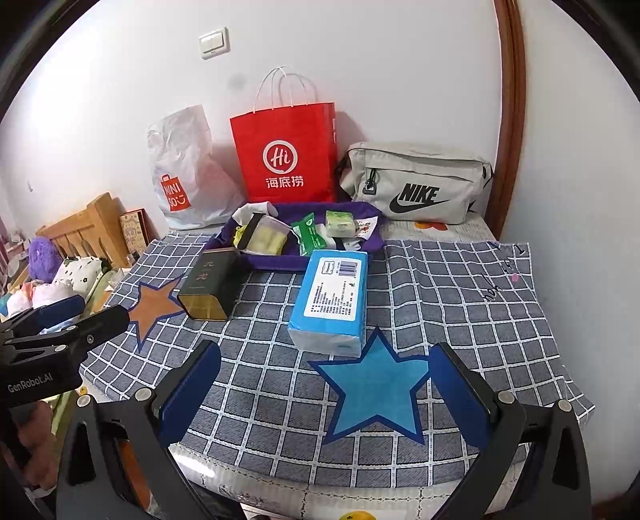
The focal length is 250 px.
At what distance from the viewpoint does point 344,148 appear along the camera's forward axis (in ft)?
1.99

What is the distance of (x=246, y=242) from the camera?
18.53 inches

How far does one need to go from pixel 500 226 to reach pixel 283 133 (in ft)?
2.23

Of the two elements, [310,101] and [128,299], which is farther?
[310,101]

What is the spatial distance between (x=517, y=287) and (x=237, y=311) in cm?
51.9

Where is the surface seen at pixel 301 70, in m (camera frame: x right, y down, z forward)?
(-0.059, -0.514, 0.471)

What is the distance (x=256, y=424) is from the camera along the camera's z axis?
24.8 centimetres

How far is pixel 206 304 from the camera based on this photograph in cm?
34.9

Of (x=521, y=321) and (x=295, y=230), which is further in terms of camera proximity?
(x=295, y=230)

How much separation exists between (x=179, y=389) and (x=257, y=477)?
0.731ft

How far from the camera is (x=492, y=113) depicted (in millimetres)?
459

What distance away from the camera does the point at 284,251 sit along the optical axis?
494mm

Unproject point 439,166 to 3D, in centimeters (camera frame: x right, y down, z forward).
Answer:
(26.4, -24.4, 48.9)

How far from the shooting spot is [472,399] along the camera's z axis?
0.07 meters

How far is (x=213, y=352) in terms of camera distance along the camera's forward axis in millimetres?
100

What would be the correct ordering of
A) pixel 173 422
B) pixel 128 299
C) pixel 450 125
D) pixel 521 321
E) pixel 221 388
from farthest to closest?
1. pixel 450 125
2. pixel 128 299
3. pixel 521 321
4. pixel 221 388
5. pixel 173 422

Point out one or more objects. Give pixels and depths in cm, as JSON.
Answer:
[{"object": "dark green tin", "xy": [208, 284], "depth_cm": 35.0}, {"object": "blue tissue pack", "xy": [332, 301], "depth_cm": 31.6}, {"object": "purple tray", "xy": [276, 262], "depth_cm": 43.4}]

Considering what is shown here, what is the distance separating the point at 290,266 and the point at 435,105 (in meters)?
0.56
